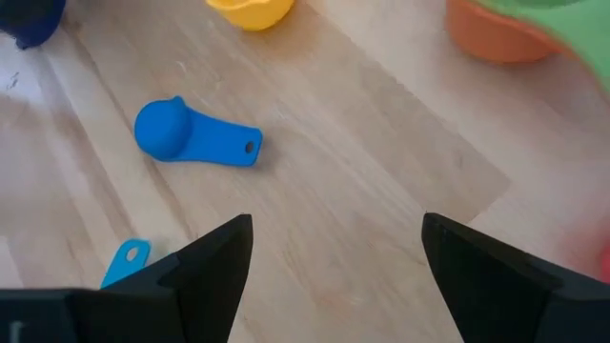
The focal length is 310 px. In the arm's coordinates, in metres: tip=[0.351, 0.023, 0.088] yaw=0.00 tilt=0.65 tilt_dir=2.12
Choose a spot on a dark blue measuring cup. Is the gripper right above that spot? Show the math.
Dark blue measuring cup: pixel (30, 17)
Going straight down, the gripper lands at: (378, 227)
Error right in the image ≈ -0.282 m
Error up in the image ≈ 0.182 m
Image right, in the arm's axes = (cos(yaw), sin(yaw)) = (cos(0.00), sin(0.00)) = (1.000, 0.000)
Image up, in the arm's axes = (-sin(yaw), cos(yaw)) = (0.000, 1.000)
Move = error right · image right + error up · image up = -0.282 · (1.000, 0.000) + 0.182 · (0.000, 1.000) = (-0.282, 0.182) m
Goal = tip + move = (0.351, 0.023) + (-0.282, 0.182) = (0.069, 0.205) m
Distance to move = √((-0.282)² + 0.182²) = 0.336 m
Lined up (within 0.02 m)? 0.336 ≥ 0.02, so no
